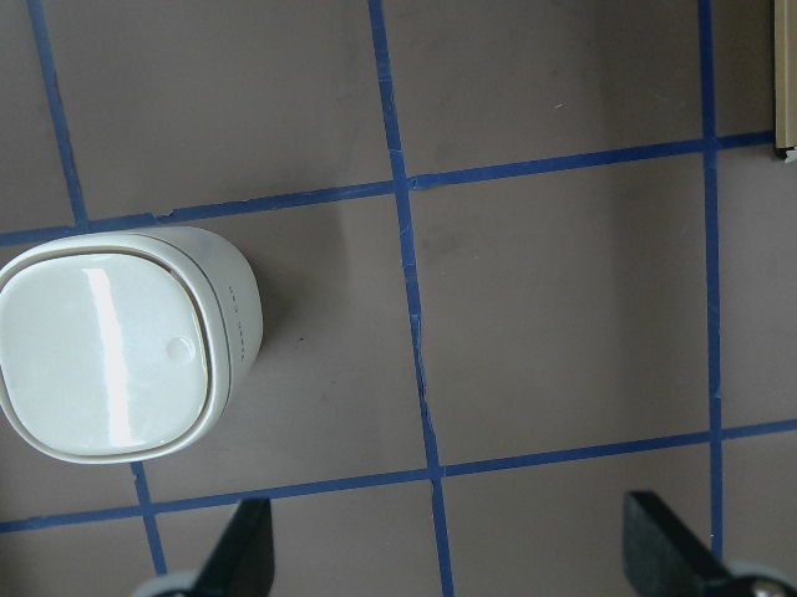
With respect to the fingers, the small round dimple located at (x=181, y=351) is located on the left.
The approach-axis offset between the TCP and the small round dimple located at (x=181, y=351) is 6.3 inches.
